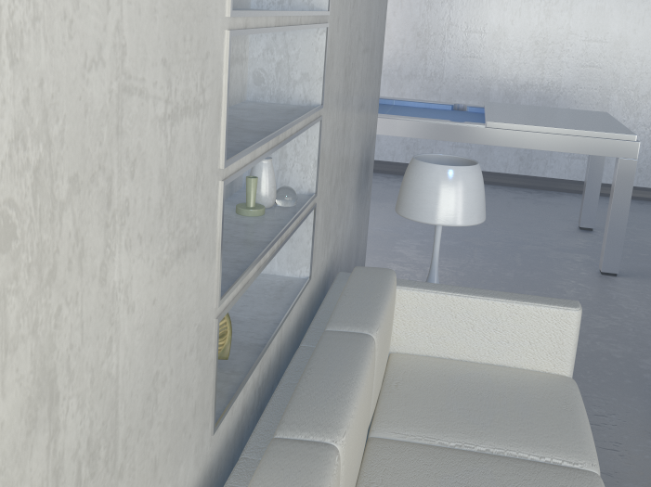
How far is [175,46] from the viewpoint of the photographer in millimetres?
1101

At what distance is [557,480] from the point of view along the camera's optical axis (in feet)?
6.74

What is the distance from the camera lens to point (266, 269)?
7.95 feet

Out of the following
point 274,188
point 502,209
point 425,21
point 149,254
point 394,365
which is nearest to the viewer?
point 149,254

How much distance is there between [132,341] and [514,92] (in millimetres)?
6440

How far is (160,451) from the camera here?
4.11ft

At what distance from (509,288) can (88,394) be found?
12.7ft

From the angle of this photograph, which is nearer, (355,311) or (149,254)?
(149,254)

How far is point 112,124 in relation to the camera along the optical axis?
938 millimetres

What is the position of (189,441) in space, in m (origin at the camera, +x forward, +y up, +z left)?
(1.40, -0.33, 0.23)

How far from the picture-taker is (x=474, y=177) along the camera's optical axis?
9.93 feet

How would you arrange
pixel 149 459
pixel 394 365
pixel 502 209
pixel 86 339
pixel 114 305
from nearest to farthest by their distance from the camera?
1. pixel 86 339
2. pixel 114 305
3. pixel 149 459
4. pixel 394 365
5. pixel 502 209

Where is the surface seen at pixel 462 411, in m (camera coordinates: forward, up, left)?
(2.35, -0.47, -0.39)

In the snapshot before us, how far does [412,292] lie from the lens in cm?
269

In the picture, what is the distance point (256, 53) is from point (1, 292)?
1.61 meters

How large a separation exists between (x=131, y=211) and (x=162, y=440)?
0.41 metres

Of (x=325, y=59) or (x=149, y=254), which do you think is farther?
(x=325, y=59)

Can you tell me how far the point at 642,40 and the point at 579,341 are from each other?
385cm

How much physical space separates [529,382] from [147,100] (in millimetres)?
1861

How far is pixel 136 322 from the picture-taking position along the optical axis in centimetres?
109

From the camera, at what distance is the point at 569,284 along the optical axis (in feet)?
15.6

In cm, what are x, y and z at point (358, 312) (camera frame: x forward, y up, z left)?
(227, -19, -9)

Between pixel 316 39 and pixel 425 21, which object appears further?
pixel 425 21
